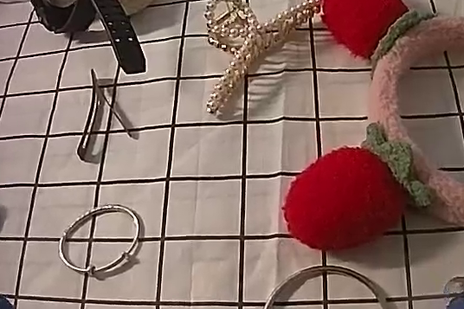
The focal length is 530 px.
Operator: If this photo were mirrored left to right, would the red pompom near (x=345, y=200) end up on the right half?
Robot: No.
Operator: Dragging the red pompom to the right in the image: toward the centre or away from the centre?
Robot: Away from the centre.
